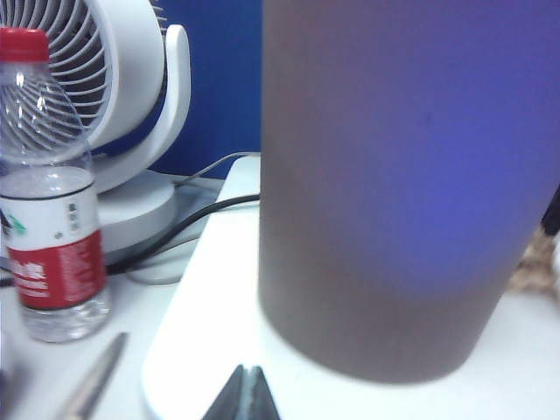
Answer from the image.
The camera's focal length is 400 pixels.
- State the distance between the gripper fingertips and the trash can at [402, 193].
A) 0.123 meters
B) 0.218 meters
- A) 0.123 meters
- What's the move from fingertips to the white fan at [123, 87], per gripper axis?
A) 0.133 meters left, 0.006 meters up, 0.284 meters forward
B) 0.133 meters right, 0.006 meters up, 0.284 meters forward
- A) 0.133 meters left, 0.006 meters up, 0.284 meters forward
